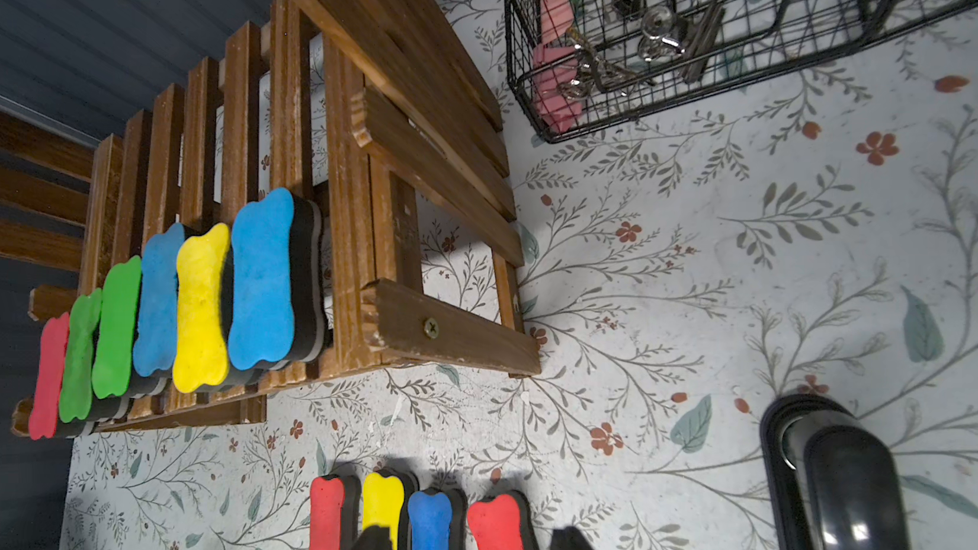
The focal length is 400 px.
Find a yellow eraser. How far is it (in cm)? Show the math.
Pixel: (201, 367)
Opposite edges: (201, 236), (201, 386)
Apparent span = 386 - 236 = 150 px
Actual span ~ 6.7 cm
Distance from the camera = focal length * actual span / apparent span = 400 * 6.7 / 150 = 17.9 cm
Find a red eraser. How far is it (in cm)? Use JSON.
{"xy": [497, 517], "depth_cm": 25.8}
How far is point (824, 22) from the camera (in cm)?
23.9
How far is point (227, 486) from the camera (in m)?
0.42
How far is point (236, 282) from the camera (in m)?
0.18
